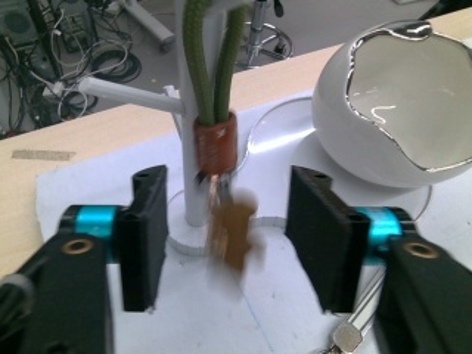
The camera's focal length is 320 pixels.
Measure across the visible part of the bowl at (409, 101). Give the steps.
True size ≈ 12.3 cm
Opposite edges: (351, 41), (457, 173)
Size in pixels = √((457 - 351)² + (173 - 41)²) = 169 px
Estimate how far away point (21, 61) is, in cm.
124.1
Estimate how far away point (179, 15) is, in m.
0.12
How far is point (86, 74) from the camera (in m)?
1.38
